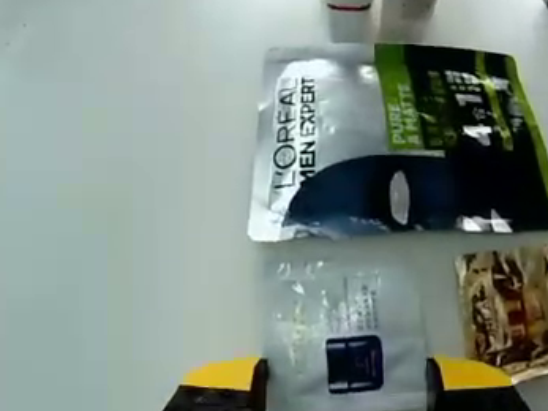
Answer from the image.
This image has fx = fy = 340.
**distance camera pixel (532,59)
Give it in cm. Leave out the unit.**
16.5

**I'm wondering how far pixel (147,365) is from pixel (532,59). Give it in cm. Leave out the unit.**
29.7

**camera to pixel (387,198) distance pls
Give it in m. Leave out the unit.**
0.142

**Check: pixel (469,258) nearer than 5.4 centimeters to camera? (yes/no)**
no

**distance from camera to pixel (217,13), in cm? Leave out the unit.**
21.9

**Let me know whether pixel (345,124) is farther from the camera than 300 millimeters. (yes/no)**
no

